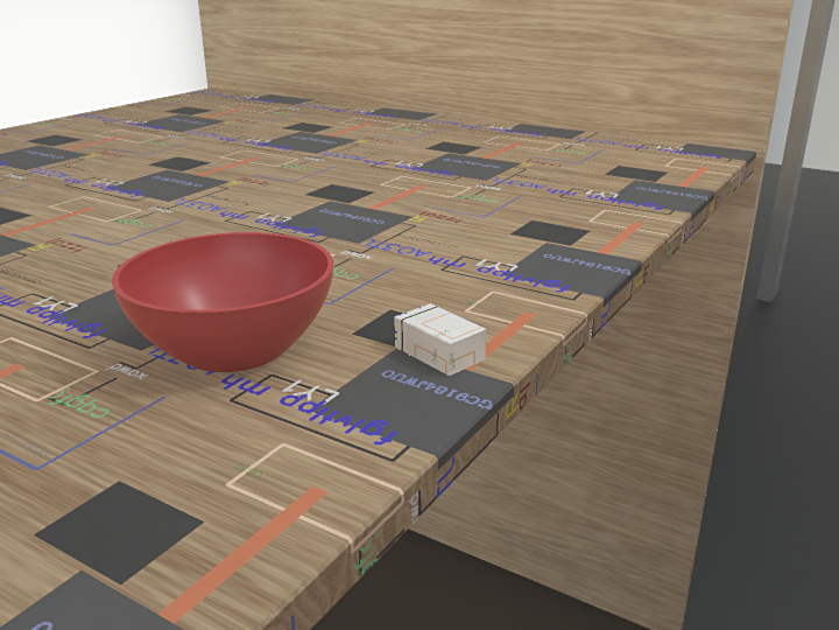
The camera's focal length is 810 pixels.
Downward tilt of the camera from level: 25°
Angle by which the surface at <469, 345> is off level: 90°
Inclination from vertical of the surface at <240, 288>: 37°
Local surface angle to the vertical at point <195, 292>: 36°
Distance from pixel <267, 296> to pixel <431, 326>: 139 mm
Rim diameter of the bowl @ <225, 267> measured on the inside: 138 mm
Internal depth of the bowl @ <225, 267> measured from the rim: 59 mm
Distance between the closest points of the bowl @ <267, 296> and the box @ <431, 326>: 49 mm
